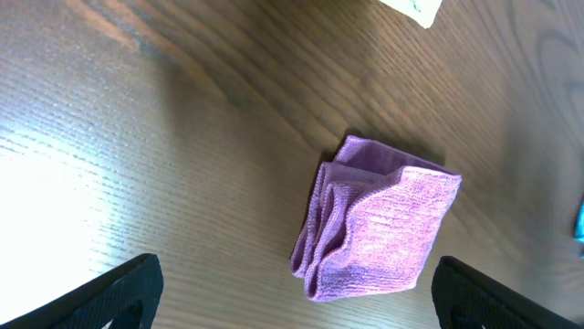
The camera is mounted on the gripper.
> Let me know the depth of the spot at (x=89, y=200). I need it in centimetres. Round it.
18 centimetres
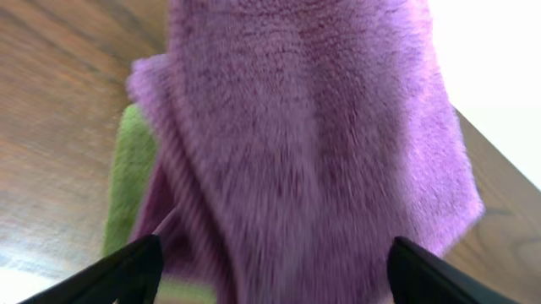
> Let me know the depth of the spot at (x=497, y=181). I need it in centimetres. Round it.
36 centimetres
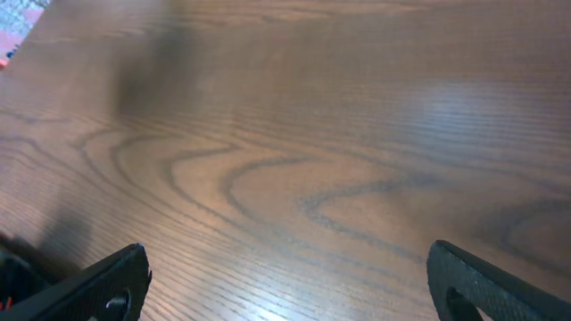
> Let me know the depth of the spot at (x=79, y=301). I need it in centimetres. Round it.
7 centimetres
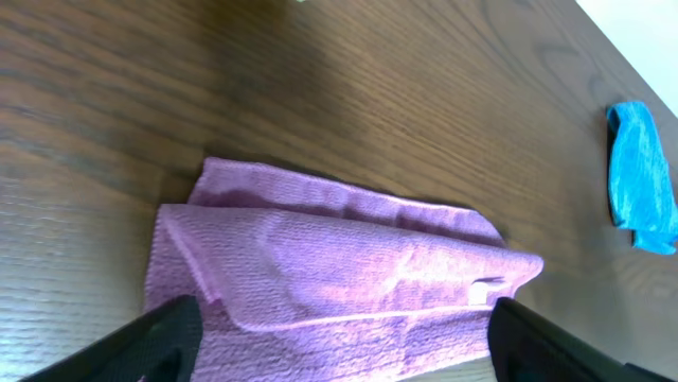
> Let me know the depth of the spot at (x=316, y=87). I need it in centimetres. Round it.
22 centimetres
